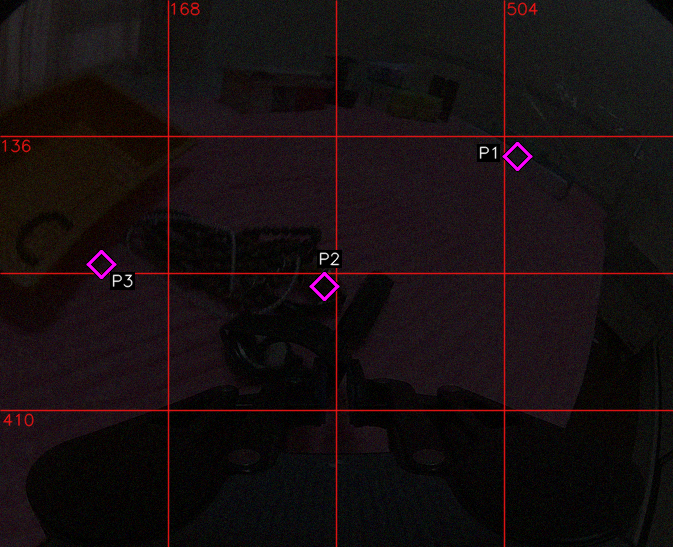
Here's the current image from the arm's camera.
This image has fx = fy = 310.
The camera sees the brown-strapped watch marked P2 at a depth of 22.8 centimetres.
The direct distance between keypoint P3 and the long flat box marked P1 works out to 93.9 centimetres.
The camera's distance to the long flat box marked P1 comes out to 71.4 centimetres.
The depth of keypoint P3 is 20.4 centimetres.
